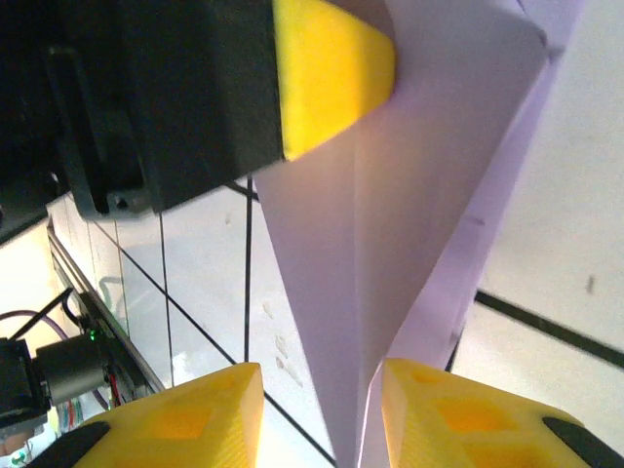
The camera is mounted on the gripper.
Roughly how far is the surface at column 549, row 390 from the surface at column 147, row 438 in the actual scene?
8.8 centimeters
Find the depth of the surface at column 457, row 186.
9.7 centimeters
The surface at column 549, row 390 — depth?
9.0 centimeters
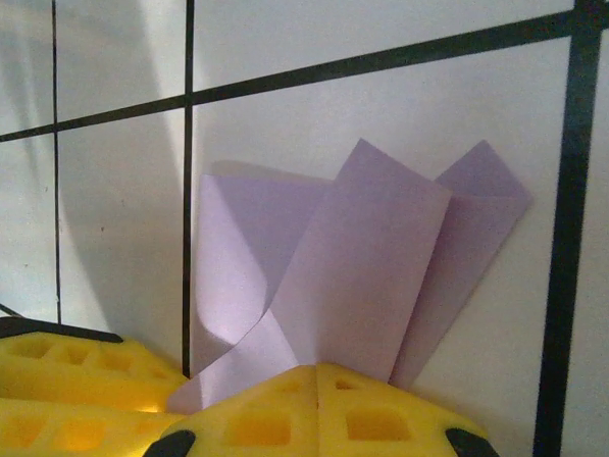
Roughly how far is the surface at column 159, row 37 from the surface at column 447, row 397 in the actual scene?
13.2 centimeters
Find the depth of the surface at column 82, row 33.
16.4 centimeters
The surface at column 447, row 397 — depth?
7.7 centimeters
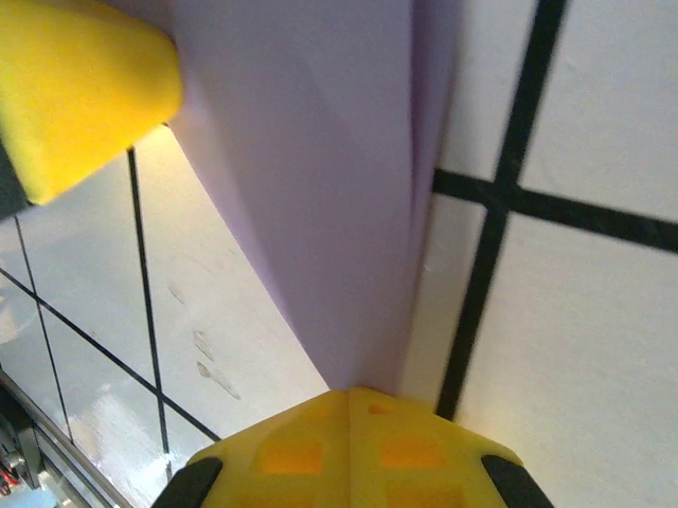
Roughly how far is the surface at column 558, row 73 from the surface at column 307, row 254 in the actual scene?
5.4 centimeters
Find the depth of the surface at column 558, row 73.
5.4 centimeters
The surface at column 36, row 346 — depth?
22.8 centimeters
